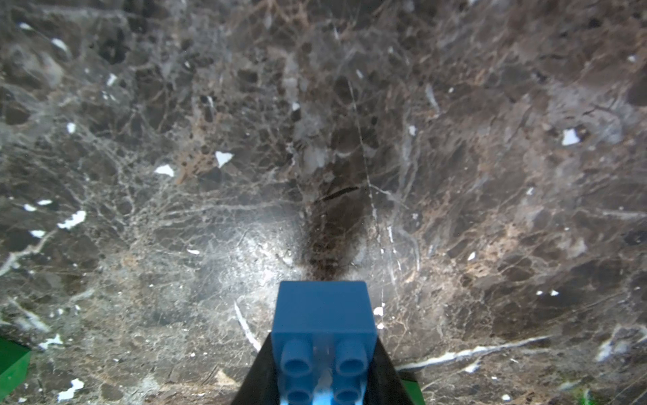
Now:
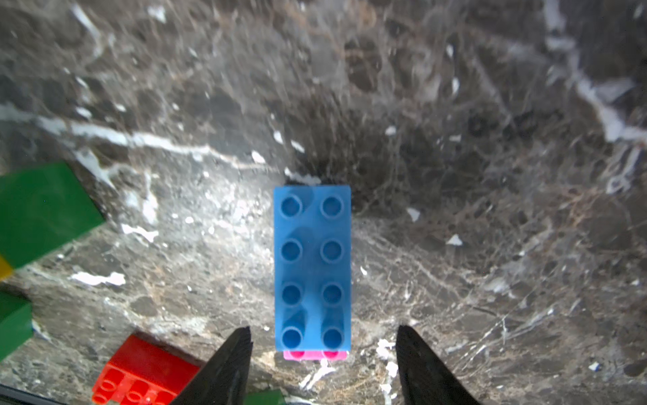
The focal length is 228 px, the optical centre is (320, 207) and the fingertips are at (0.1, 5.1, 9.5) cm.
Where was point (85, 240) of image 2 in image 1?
[37, 369]
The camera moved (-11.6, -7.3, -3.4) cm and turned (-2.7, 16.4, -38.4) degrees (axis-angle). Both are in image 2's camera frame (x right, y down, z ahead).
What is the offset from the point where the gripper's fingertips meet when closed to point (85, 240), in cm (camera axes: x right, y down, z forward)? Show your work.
Match in image 1: (37, 369)
Lens distortion: small
With the camera's turn undone = (37, 369) rotated by (2.7, -16.4, 38.4) degrees = (-312, 78)
Parallax in x = -312 - 85 = -397 px
Pixels from centre = -312 - 320 = -632 px
Depth = (focal length * move right - pixels from centre * move ahead) / parallax = (228 * (-11.6) - (-632) * (-3.4)) / (-397) = (-2644.8 - 2148.8) / (-397) = -4793.6 / (-397) = 12.1 cm
Right of the camera: about -12.5 cm
Down from the camera: about 1.6 cm
Offset = (right, down, depth) - fingertips = (-12.5, 1.6, 12.1) - (0.1, 5.1, 9.5) = (-12.6, -3.5, 2.6) cm
Is that point where the fingertips would close? no
